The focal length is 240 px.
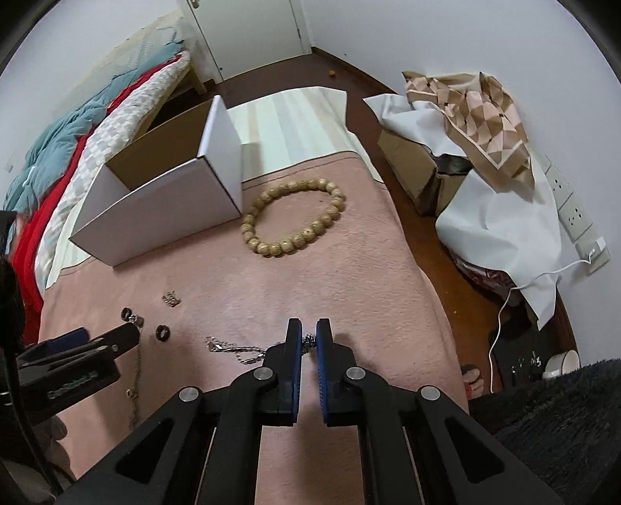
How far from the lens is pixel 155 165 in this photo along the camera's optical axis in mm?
241

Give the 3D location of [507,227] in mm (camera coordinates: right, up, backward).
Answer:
(447, 63, -411)

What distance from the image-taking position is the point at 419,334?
13.1 cm

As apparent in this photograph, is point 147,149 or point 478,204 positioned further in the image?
point 478,204

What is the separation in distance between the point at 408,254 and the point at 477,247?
42.4 cm

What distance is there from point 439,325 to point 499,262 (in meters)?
0.40

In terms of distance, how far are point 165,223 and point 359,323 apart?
174 millimetres

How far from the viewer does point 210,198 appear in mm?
171

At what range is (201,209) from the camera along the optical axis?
0.587ft

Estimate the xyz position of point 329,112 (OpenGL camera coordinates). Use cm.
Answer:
(2.4, 17.8, -26.8)

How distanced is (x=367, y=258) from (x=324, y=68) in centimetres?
184.5

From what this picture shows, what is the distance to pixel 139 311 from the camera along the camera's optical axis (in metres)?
0.17

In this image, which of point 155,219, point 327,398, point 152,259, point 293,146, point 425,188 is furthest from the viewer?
point 425,188

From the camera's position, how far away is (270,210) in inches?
7.70

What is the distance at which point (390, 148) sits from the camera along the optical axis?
663 mm

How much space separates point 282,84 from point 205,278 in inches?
65.40

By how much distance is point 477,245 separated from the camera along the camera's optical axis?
1.473 ft

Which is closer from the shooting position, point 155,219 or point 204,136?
point 204,136

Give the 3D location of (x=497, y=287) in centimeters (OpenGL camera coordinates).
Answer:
(42.5, -7.4, -42.5)

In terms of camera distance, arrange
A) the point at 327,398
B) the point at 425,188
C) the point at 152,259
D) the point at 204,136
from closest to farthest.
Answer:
the point at 327,398, the point at 204,136, the point at 152,259, the point at 425,188

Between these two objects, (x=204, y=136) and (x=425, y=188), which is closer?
(x=204, y=136)

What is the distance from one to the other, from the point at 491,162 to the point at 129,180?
0.68m

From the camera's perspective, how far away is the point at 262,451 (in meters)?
0.11
